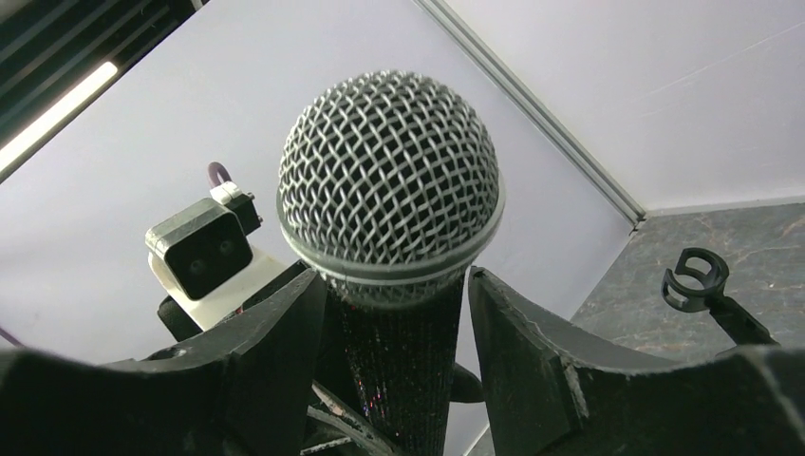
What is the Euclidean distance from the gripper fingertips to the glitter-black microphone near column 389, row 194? Approximately 7 cm
